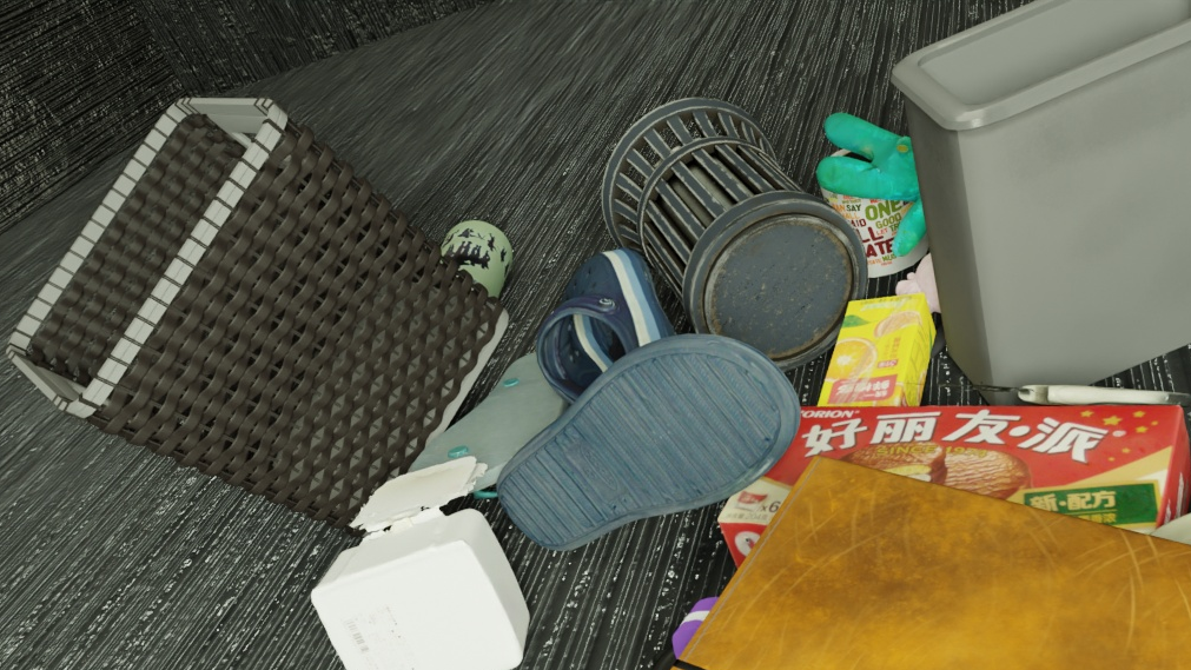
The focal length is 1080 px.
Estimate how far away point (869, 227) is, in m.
0.875
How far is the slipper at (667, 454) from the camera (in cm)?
68.3
